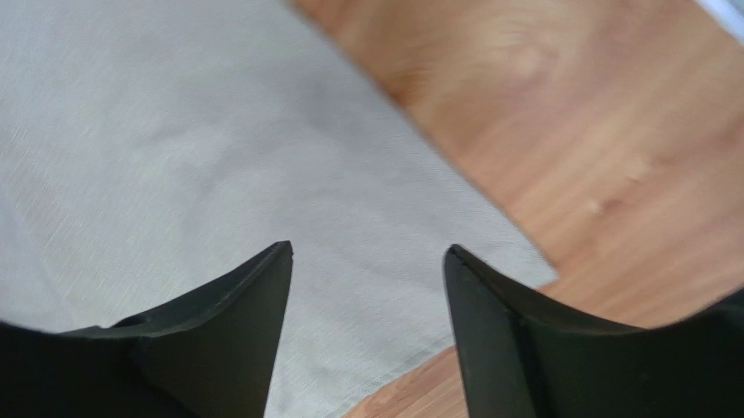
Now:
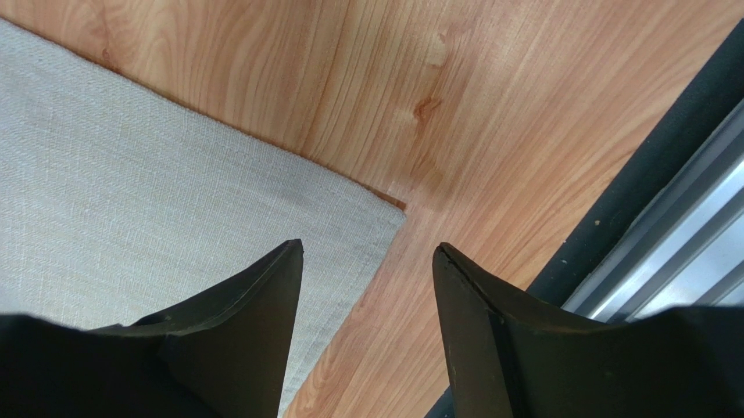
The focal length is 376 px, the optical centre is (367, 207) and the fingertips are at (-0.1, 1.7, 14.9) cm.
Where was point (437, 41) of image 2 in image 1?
[646, 166]
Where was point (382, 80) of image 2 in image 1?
[589, 178]
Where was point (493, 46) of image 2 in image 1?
[682, 182]
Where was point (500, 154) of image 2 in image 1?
[648, 254]
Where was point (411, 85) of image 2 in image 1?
[609, 188]
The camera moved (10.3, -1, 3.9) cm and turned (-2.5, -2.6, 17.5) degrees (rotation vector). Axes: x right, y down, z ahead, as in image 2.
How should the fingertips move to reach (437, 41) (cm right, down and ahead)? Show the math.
Match in image 1: (646, 166)
Lens distortion: small
With the camera's turn undone = (646, 166) rotated by (2.5, 2.6, -17.5) degrees = (647, 59)
Disparity in x = 647 − 437 = 210 px
Pixels from centre = 647 − 367 = 280 px
Depth = (focal length × move right − pixels from centre × move ahead) ÷ disparity = (376 × 10.3 − 280 × 3.9) ÷ 210 = (3872.8 − 1092) ÷ 210 = 2780.8 ÷ 210 = 13.2 cm
Right of the camera = (x − centre x) × depth ÷ focal length = (437 − 367) × 13.2 ÷ 376 = 2.5 cm
Down from the camera = (y − centre y) × depth ÷ focal length = (41 − 207) × 13.2 ÷ 376 = -5.8 cm
From the fingertips = (right, down, depth) − fingertips = (2.5, -5.8, 13.2) − (-0.1, 1.7, 14.9) = (2.6, -7.5, -1.7) cm
Between the fingers? no
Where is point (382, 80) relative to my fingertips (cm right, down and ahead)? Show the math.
Match in image 1: (589, 178)
Lens distortion: small
With the camera's turn undone = (589, 178) rotated by (2.5, 2.6, -17.5) degrees = (592, 90)
Disparity in x = 592 − 382 = 210 px
Pixels from centre = 592 − 367 = 225 px
Depth = (focal length × move right − pixels from centre × move ahead) ÷ disparity = (376 × 10.3 − 225 × 3.9) ÷ 210 = (3872.8 − 877.5) ÷ 210 = 2995.3 ÷ 210 = 14.3 cm
Right of the camera = (x − centre x) × depth ÷ focal length = (382 − 367) × 14.3 ÷ 376 = 0.6 cm
Down from the camera = (y − centre y) × depth ÷ focal length = (80 − 207) × 14.3 ÷ 376 = -4.8 cm
From the fingertips = (right, down, depth) − fingertips = (0.6, -4.8, 14.3) − (-0.1, 1.7, 14.9) = (0.7, -6.5, -0.6) cm
Between the fingers? no
